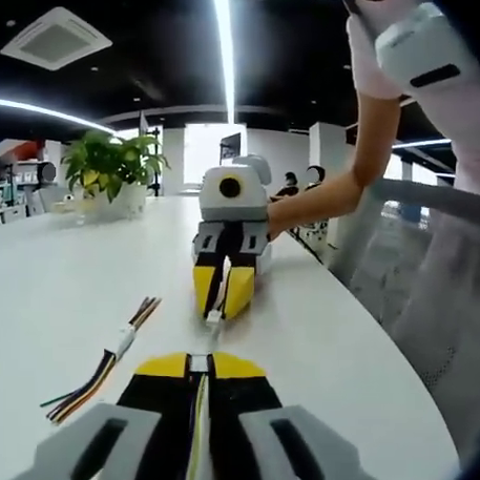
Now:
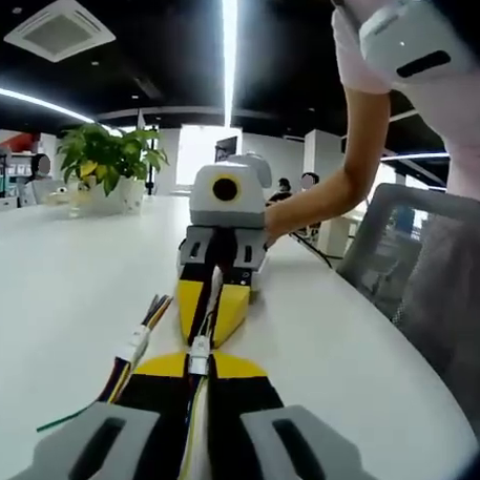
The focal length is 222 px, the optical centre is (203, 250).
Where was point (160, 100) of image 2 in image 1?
[162, 101]
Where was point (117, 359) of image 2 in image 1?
[105, 351]
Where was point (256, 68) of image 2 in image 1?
[256, 64]
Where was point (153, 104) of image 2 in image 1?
[156, 105]
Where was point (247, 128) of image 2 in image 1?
[251, 124]
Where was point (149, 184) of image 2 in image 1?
[155, 185]
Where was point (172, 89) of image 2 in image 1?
[174, 90]
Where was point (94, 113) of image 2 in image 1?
[96, 118]
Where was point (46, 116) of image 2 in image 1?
[50, 123]
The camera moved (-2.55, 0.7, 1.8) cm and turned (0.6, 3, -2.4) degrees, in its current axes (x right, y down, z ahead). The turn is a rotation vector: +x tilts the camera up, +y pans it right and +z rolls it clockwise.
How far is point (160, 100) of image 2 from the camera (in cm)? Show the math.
In image 1: (162, 101)
Lens distortion: too large to triangulate
Estimated depth ≈ 405.3 cm
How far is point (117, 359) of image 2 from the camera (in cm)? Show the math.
In image 1: (105, 351)
Lens distortion: too large to triangulate
Estimated depth ≈ 10.9 cm
